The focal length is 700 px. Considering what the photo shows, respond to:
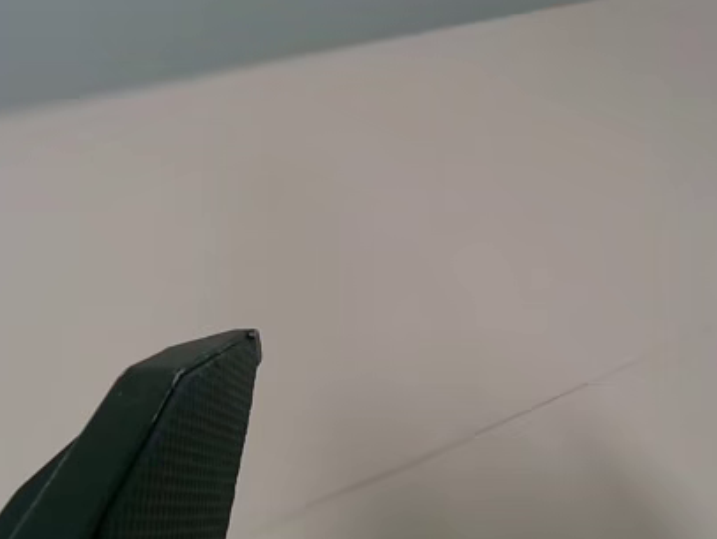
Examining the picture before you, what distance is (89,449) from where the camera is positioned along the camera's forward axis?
6.7 cm

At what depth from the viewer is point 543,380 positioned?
0.27 m

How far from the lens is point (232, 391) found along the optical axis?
0.297ft

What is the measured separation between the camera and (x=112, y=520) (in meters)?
0.06

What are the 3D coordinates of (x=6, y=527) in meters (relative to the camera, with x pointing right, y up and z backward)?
(-0.030, -0.022, -0.061)

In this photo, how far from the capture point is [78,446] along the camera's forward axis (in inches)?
2.67

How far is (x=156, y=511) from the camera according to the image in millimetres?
68

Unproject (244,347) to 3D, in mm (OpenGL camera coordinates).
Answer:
(-15, -11, -97)

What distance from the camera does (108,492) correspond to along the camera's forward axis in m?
0.06

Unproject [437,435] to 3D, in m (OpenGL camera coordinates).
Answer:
(0.029, -0.062, -0.253)

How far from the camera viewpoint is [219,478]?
85 millimetres

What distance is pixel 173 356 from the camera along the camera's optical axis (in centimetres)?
8.5
